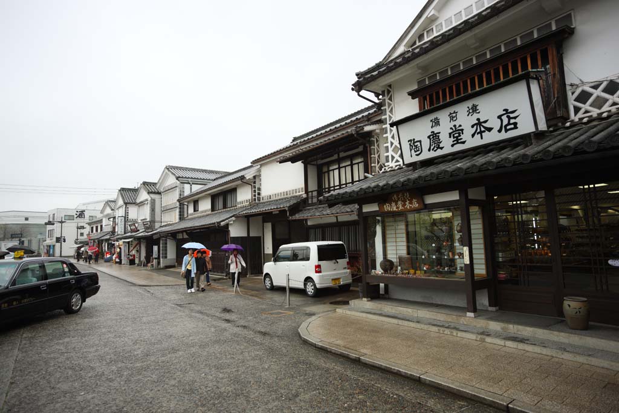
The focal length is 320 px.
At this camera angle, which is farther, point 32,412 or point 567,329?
point 567,329

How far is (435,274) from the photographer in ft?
27.3

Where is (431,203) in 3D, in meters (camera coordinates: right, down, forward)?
(2.89, -0.07, 7.70)

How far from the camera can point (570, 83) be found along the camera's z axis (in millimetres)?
6402

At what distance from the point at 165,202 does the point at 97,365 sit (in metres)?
28.7

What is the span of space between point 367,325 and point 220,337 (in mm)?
3368

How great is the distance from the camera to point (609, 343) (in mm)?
4980

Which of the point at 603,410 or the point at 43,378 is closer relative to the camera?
the point at 603,410

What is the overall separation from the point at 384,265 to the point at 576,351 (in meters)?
4.64

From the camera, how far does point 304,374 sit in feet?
16.7

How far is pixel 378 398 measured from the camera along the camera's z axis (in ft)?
14.0

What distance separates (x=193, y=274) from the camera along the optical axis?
14.0 metres

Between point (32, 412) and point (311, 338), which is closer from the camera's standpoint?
point (32, 412)

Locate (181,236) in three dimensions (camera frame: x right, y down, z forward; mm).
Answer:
(-10864, 2517, 27578)

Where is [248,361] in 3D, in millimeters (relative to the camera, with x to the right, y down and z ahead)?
(-1069, 2708, 5656)

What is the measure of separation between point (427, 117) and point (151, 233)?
1053 inches

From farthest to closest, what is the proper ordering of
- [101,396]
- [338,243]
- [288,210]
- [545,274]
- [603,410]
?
[288,210], [338,243], [545,274], [101,396], [603,410]

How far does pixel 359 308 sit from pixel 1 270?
914cm

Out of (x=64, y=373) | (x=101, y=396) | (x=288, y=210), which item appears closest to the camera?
(x=101, y=396)

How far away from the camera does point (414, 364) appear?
512 centimetres

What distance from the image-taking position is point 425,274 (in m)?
8.42

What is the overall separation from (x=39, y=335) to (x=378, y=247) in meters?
8.76

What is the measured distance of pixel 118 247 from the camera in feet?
123
